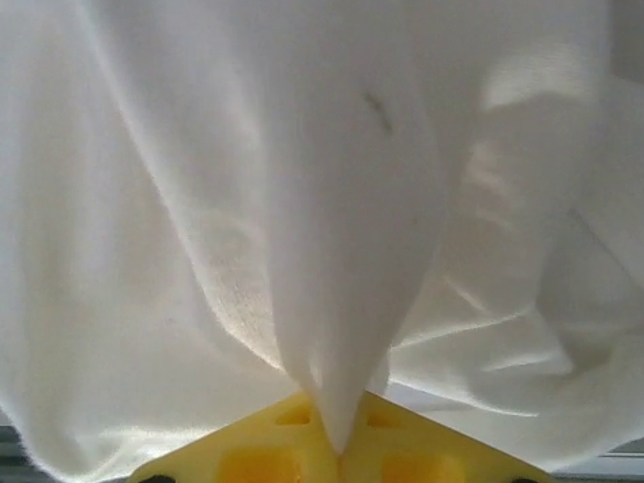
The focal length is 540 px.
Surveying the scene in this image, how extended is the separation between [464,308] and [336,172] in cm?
4.5

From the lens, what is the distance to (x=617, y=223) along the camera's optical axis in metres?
0.124

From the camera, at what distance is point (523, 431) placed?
0.456ft

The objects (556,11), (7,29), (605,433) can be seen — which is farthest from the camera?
(7,29)

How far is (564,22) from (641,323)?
7.4 centimetres

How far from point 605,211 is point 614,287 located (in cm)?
2.0

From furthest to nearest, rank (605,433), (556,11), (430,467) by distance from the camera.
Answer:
(605,433)
(556,11)
(430,467)

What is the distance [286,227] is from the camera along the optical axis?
105 mm

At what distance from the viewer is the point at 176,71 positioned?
0.387ft

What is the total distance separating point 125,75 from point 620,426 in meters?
0.142

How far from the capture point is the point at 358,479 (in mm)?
65

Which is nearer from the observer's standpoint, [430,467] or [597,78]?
[430,467]

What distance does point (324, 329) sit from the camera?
9.4 cm

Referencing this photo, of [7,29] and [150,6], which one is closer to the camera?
[150,6]

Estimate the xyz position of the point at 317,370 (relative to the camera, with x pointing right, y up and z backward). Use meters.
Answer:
(-0.001, -0.022, -0.091)

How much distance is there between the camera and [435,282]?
12.2 cm

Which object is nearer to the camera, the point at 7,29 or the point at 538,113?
the point at 538,113

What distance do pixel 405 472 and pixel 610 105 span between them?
92 mm

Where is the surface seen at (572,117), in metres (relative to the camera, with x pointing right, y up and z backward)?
(0.053, 0.026, -0.110)

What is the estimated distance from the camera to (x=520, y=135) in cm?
11.3

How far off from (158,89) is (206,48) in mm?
15

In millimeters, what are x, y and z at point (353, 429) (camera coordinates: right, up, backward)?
(5, -27, -78)

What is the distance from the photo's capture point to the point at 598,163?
0.396ft
